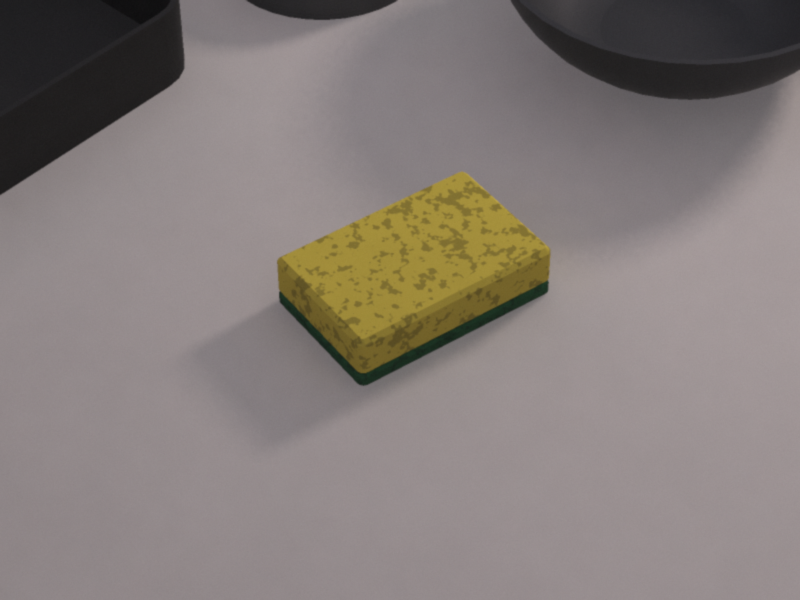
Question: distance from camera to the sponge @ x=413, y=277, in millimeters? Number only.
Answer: 871

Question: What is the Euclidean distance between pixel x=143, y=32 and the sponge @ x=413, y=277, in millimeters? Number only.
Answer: 180

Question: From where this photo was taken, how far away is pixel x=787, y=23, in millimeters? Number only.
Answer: 1011

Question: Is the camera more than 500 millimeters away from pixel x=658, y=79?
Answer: Yes.

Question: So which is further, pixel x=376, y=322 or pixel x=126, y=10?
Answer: pixel x=126, y=10

